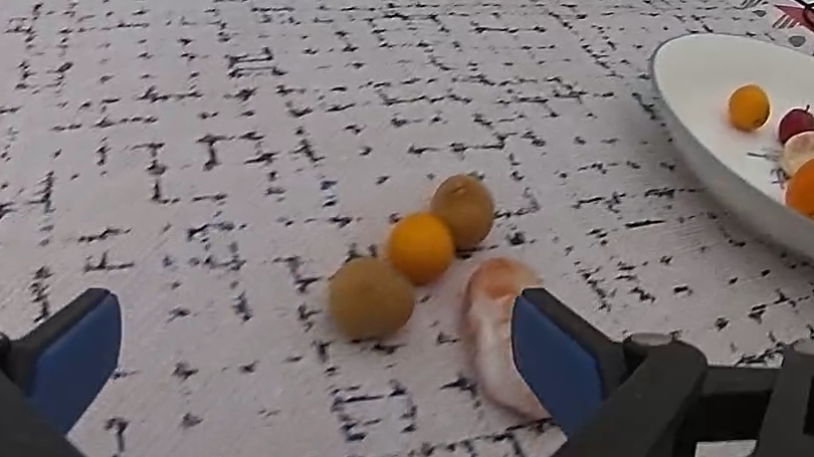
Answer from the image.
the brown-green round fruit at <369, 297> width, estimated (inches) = 1
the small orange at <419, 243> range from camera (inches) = 10
